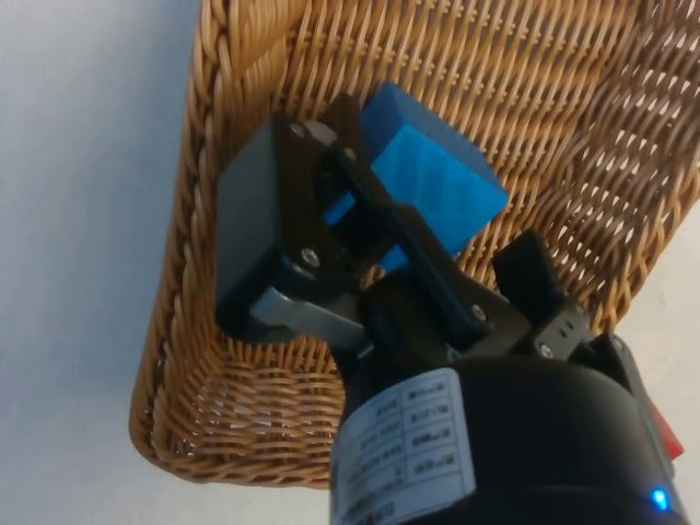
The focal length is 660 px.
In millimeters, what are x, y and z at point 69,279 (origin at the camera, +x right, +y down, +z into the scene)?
(-133, 2, 316)

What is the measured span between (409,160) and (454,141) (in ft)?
0.092

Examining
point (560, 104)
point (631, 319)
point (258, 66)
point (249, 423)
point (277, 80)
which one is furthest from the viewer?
point (631, 319)

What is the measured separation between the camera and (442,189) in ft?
0.760

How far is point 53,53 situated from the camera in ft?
0.854

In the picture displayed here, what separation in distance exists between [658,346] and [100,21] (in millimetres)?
325

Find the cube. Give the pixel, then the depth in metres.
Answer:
[432,175], 0.228 metres

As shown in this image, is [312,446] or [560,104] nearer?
[560,104]

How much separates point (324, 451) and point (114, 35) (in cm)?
20.5

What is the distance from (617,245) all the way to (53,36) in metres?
0.235

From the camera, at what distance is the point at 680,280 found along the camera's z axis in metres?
0.353

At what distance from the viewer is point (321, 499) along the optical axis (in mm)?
421

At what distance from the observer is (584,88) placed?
0.906 feet

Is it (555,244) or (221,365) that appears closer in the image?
(555,244)

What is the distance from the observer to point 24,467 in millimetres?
380

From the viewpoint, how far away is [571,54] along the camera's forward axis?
0.267m

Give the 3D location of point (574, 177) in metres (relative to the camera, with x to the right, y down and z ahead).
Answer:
(0.096, -0.042, 0.289)

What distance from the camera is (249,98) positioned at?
0.232 m
